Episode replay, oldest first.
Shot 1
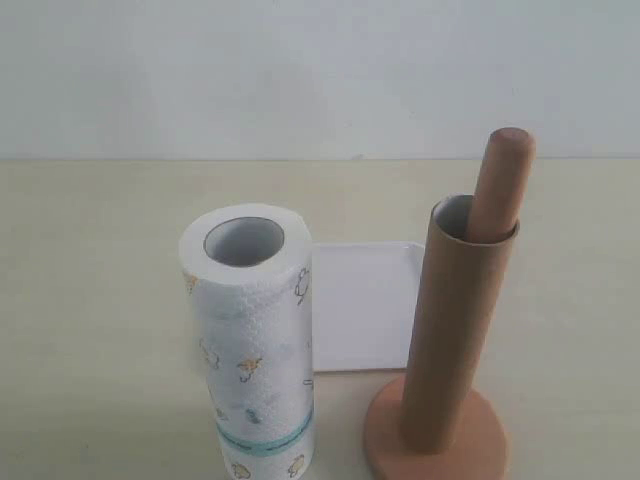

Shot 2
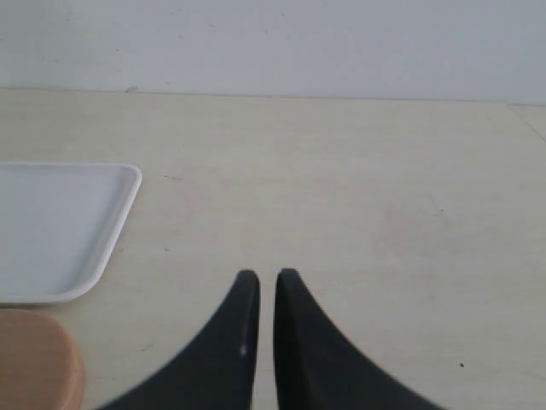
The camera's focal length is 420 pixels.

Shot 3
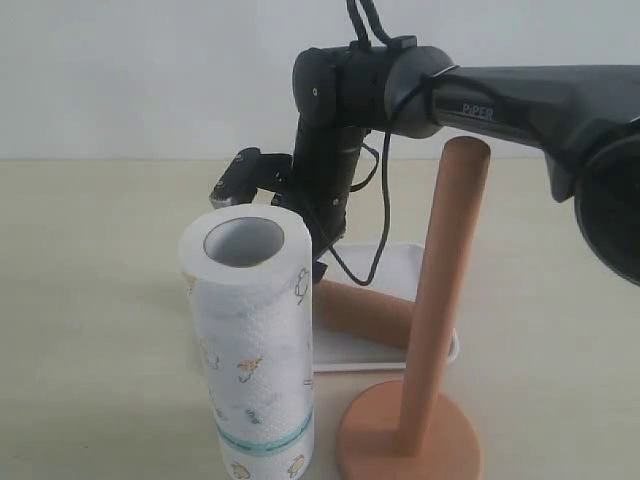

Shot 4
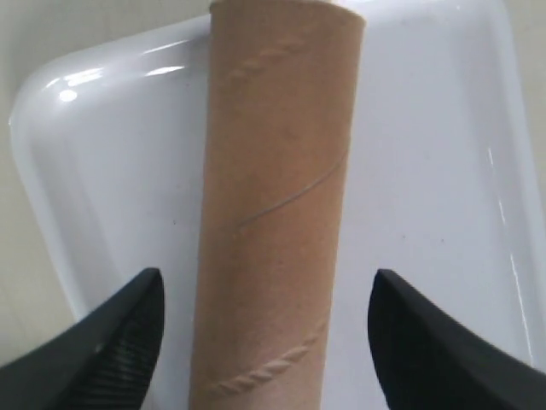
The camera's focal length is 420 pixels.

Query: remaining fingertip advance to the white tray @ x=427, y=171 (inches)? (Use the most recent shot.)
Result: 2.5
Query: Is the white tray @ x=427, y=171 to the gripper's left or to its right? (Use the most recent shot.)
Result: right
